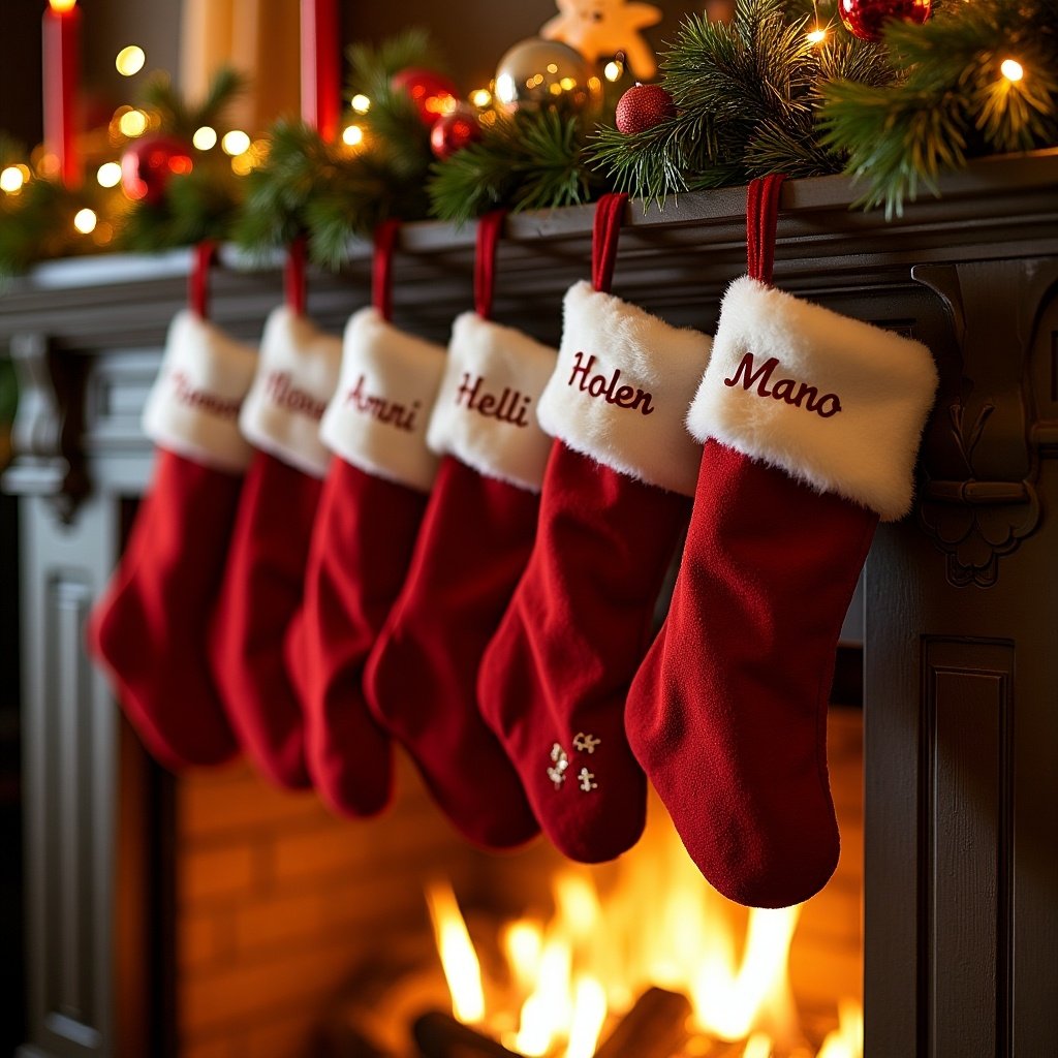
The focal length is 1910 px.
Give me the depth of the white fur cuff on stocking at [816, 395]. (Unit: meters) 1.38 m.
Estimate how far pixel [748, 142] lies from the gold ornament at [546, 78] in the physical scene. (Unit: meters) 0.22 m.
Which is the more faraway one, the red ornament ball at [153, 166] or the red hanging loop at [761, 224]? The red ornament ball.
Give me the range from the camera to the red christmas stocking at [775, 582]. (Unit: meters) 1.39 m.
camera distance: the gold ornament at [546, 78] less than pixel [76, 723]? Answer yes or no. Yes.
